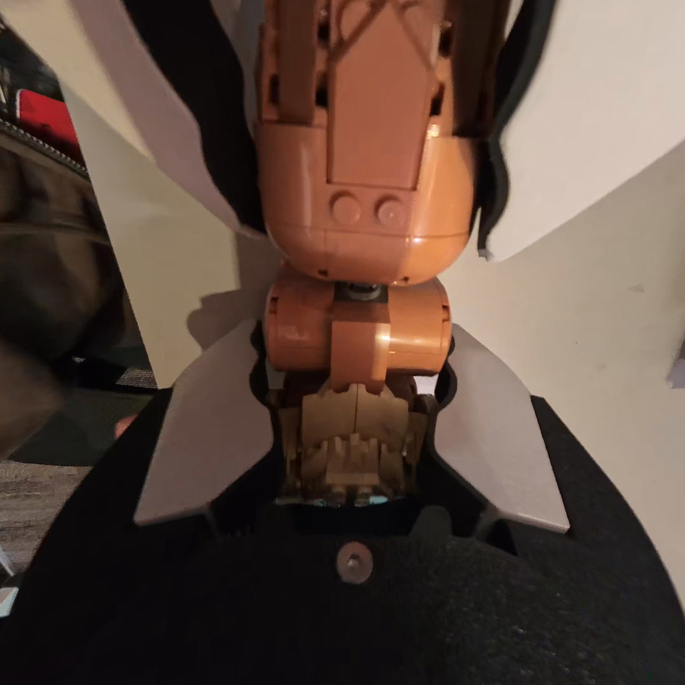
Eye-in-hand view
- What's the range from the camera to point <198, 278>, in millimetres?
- about 153 millimeters
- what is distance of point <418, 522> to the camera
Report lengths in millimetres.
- about 58 millimeters
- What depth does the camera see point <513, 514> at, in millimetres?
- about 60 millimeters
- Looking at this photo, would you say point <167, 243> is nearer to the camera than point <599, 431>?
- yes
